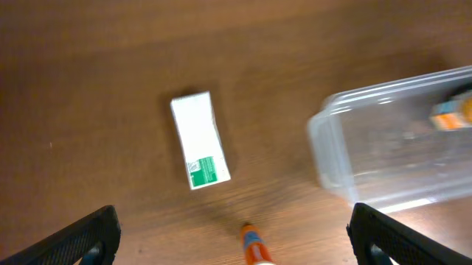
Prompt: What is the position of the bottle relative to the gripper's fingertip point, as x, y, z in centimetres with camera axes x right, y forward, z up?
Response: [2.0, 19.6, -9.3]

